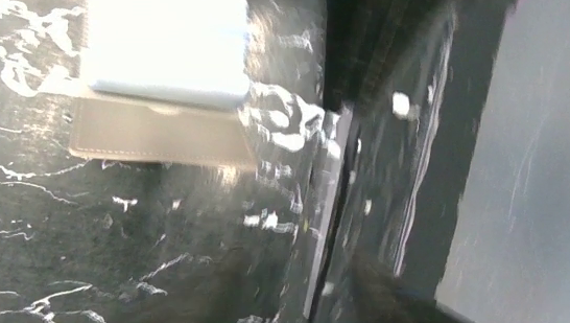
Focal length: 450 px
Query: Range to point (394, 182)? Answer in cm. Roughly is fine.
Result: Approx. 39cm
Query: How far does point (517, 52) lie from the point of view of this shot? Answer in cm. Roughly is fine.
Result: Approx. 42cm
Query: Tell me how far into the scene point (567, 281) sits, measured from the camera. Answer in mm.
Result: Approx. 468mm
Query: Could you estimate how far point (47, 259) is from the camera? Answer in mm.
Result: Approx. 300mm
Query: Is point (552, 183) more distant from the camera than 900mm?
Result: No
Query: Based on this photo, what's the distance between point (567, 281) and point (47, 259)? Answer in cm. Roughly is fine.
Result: Approx. 50cm
